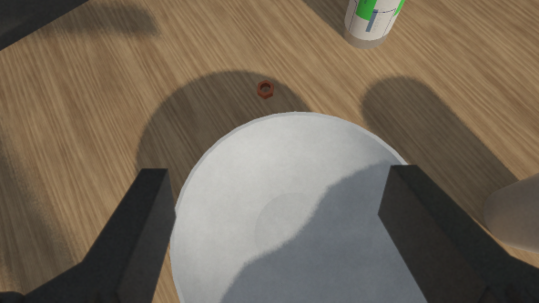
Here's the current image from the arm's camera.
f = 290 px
If we only count the gripper's forward direction, how far is the bottle from the fingertips? I need it in cm. 19.6 cm
Along the gripper's pointing direction, how far is the fingertip plane from the bowl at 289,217? I need it in cm. 11.7 cm
How far do the arm's fingertips sit from the spot at 298,161? I need it in cm. 16.8 cm
